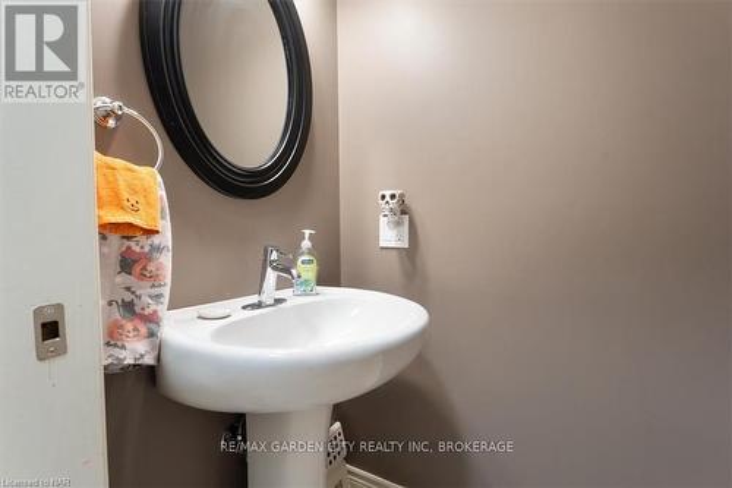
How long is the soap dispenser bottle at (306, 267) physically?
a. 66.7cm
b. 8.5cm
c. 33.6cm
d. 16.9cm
d
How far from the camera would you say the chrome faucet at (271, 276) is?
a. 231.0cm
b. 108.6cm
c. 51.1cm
b
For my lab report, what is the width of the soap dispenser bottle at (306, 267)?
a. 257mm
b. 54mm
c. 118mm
b
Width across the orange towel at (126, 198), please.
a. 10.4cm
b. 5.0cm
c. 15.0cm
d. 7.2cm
c
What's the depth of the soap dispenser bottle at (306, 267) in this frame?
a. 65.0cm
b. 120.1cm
b
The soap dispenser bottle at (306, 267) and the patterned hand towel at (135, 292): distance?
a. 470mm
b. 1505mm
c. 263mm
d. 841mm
a
